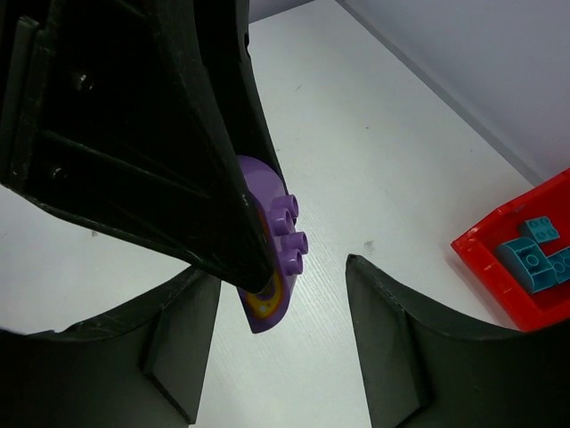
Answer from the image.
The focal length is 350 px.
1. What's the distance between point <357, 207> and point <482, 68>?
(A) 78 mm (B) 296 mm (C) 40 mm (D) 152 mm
B
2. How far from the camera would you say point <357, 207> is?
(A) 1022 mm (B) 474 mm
B
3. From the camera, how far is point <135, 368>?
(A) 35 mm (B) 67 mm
B
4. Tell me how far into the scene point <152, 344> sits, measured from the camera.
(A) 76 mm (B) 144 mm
A
